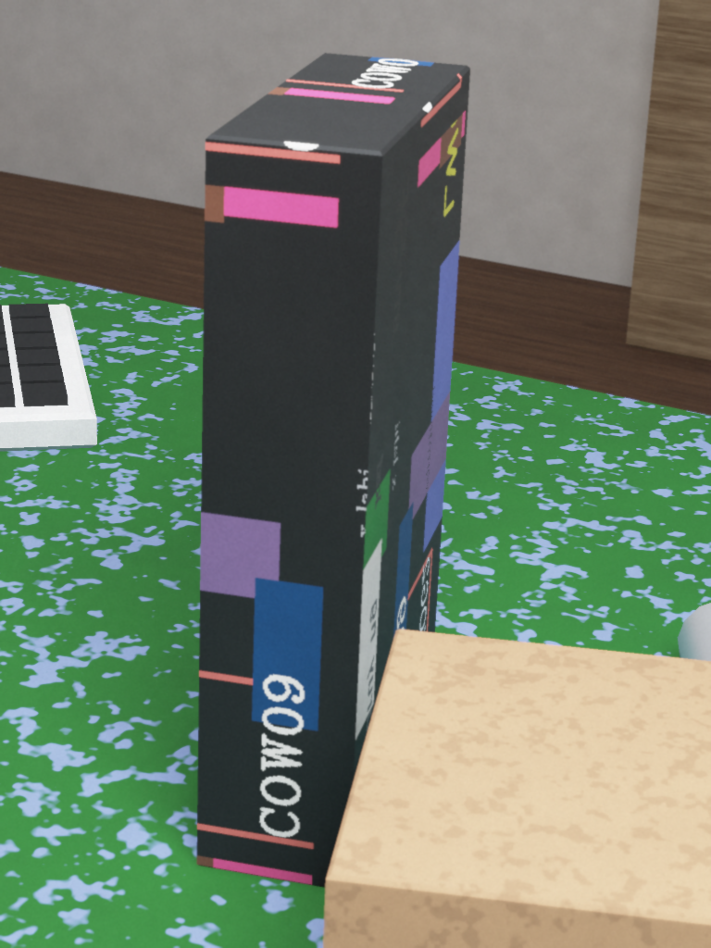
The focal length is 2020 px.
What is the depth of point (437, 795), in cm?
37.3
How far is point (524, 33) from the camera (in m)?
3.282
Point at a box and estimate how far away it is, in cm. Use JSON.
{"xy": [319, 436], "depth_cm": 44.1}
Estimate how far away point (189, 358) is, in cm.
83.0
